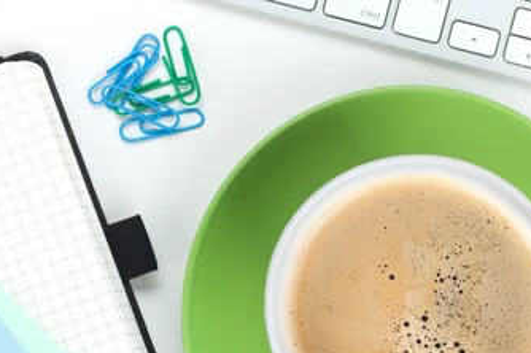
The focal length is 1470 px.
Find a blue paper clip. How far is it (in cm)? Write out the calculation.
Location: (161, 128)
Edges: (120, 134), (204, 118)
Size in pixels = √((204 − 120)² + (134 − 118)²) = 86 px
Physical size ≈ 3.0 cm
Distance from the camera = focal length × physical size ÷ size in pixels = 1470 × 3.0 ÷ 86 = 51.3 cm
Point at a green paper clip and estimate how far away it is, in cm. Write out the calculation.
Location: (185, 78)
Edges: (170, 27), (191, 105)
Size in pixels = √((191 − 170)² + (105 − 27)²) = 81 px
Physical size ≈ 2.8 cm
Distance from the camera = focal length × physical size ÷ size in pixels = 1470 × 2.8 ÷ 81 = 50.8 cm
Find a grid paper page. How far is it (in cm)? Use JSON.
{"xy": [0, 221], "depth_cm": 48.6}
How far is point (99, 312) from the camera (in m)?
0.486
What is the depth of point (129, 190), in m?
0.518
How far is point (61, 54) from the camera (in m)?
0.518
